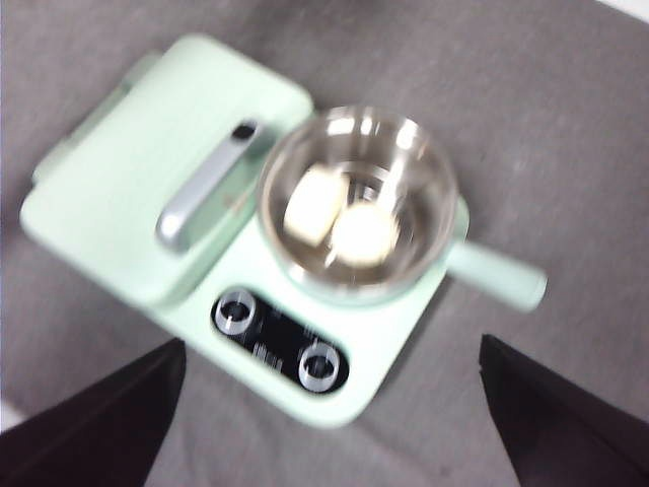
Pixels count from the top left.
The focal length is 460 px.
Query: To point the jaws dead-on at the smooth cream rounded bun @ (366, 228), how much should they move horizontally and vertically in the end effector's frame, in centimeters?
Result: right by 2.7 centimeters; down by 4.9 centimeters
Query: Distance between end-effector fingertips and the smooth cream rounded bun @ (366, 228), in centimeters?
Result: 24.4 centimeters
